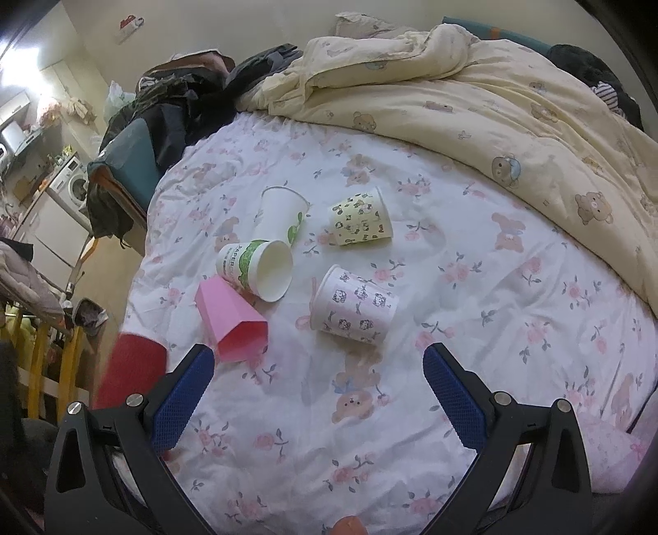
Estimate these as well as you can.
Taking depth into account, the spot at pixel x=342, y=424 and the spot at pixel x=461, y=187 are 14 in apart.
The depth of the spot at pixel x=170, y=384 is 3 in.
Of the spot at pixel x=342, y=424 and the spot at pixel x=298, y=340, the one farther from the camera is the spot at pixel x=298, y=340.
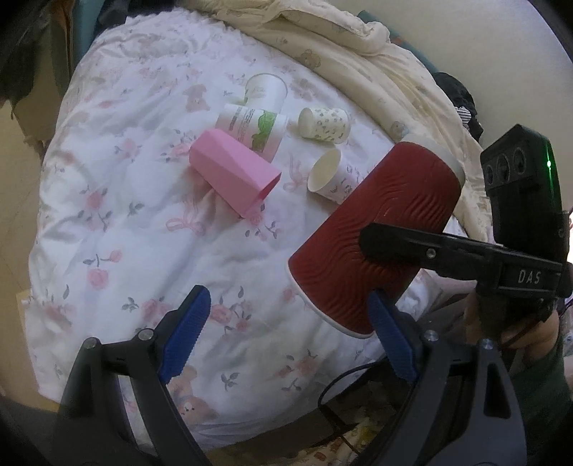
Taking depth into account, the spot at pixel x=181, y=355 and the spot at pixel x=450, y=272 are 5 in apart.
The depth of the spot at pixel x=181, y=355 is 3 in.
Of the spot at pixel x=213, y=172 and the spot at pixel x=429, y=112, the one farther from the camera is the spot at pixel x=429, y=112.
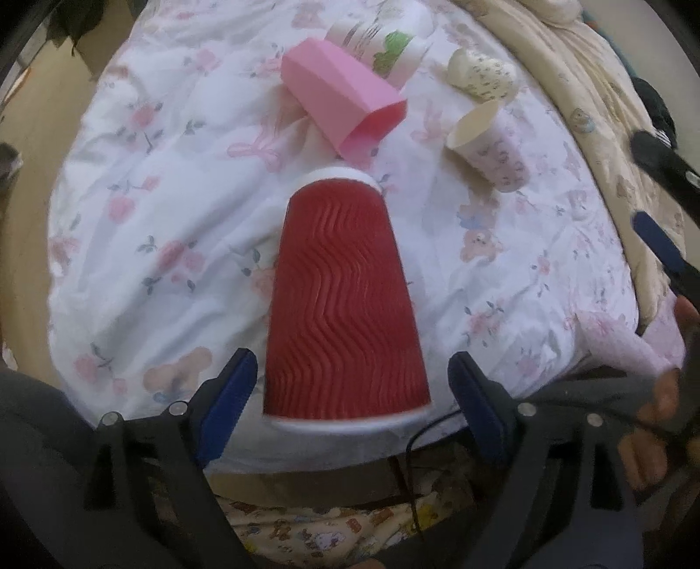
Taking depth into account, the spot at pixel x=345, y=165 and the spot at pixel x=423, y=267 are 4 in apart.
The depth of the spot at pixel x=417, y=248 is 8 in.
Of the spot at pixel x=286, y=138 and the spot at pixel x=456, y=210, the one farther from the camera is the spot at pixel x=456, y=210.
